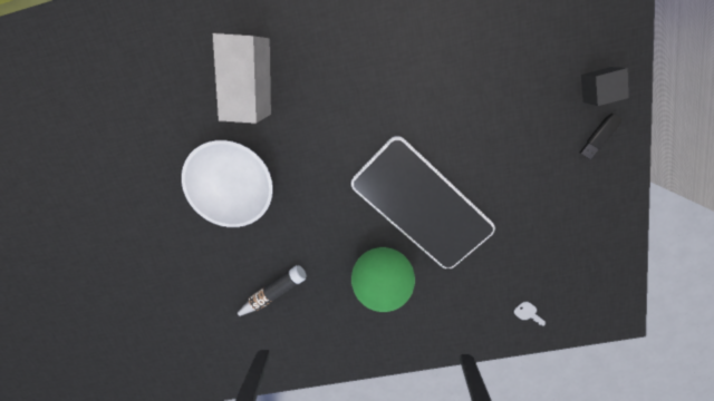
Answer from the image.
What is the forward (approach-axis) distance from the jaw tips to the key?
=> Roughly 0.256 m.
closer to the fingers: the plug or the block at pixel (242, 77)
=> The block.
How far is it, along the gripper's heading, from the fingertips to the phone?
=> Roughly 0.253 m.
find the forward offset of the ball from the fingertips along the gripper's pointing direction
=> Roughly 0.199 m.
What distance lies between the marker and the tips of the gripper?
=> Roughly 0.300 m.
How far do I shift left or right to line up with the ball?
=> 0.017 m right.
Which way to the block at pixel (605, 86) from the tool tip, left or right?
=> Right.
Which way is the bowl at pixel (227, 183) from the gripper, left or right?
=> Left.
